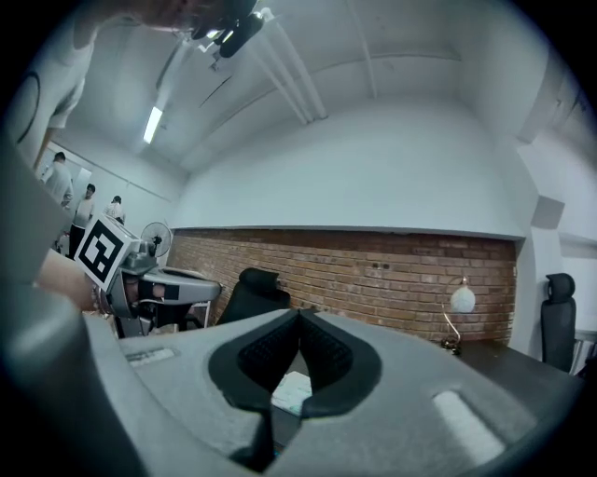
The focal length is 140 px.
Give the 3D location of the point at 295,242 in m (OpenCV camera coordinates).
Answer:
(-0.040, 0.042, 1.220)

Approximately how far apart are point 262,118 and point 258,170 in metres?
1.07

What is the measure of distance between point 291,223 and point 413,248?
36.01 inches

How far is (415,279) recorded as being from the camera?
72.9 cm

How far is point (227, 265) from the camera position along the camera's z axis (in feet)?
5.11

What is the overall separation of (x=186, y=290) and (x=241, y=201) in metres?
1.61

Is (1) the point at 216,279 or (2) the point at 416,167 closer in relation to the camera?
(2) the point at 416,167

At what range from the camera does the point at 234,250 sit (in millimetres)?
1572

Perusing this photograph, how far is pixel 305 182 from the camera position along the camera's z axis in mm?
1204

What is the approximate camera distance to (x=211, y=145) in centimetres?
242.0

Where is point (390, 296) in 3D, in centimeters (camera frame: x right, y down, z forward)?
(58.0, 37.8, 77.3)

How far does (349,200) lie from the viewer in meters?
0.96

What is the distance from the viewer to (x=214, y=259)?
1.73 m

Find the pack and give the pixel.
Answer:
(291, 391)

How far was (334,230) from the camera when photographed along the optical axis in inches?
43.00

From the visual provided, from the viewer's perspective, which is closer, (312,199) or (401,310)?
(401,310)

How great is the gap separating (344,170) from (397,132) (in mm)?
643

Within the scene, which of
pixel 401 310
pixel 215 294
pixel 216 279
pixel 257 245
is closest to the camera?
pixel 215 294
